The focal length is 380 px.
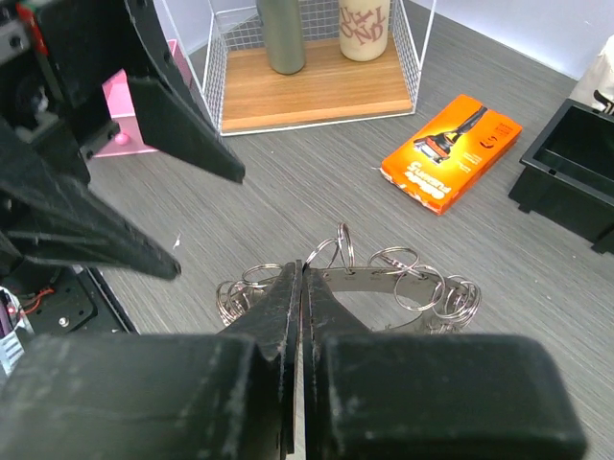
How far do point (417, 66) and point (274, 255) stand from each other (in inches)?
12.48

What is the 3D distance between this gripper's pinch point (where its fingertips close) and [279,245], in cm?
33.2

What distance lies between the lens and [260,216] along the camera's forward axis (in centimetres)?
50.5

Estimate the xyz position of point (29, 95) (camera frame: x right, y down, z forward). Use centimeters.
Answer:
(-13.6, -6.6, 18.2)

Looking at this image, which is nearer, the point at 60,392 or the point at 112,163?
the point at 60,392

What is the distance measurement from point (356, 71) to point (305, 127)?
0.133 metres

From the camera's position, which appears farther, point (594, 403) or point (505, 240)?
point (505, 240)

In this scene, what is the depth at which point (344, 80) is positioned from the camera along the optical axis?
59.7cm

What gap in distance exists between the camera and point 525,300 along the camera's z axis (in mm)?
416

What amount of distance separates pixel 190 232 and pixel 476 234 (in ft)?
1.205

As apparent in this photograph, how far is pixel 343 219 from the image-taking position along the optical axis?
19.24 inches

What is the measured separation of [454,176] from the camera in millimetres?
475

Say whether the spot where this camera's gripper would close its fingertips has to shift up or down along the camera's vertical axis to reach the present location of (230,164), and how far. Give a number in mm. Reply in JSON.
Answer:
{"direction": "up", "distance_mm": 60}

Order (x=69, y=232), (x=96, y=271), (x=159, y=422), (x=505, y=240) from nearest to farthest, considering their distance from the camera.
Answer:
1. (x=159, y=422)
2. (x=69, y=232)
3. (x=505, y=240)
4. (x=96, y=271)

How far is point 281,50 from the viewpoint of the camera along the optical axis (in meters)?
0.576

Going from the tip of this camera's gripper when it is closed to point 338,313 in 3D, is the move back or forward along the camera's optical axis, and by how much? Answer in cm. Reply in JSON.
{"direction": "back", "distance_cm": 5.5}

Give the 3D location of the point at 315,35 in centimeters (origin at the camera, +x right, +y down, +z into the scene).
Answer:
(1.2, -33.7, 64.9)

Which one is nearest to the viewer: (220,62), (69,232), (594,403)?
(69,232)

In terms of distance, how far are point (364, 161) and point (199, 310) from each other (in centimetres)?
29.6

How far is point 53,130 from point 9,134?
4.6 centimetres

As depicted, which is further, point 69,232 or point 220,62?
point 220,62

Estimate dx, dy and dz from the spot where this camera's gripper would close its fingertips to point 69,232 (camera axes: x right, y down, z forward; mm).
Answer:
(-114, -17, 33)

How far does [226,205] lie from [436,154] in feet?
0.952

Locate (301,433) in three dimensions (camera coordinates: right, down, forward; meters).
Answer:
(-0.002, 0.057, 0.104)

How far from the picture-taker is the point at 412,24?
67.0 cm

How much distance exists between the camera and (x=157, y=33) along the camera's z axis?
0.205 metres

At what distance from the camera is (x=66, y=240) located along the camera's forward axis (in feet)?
0.609
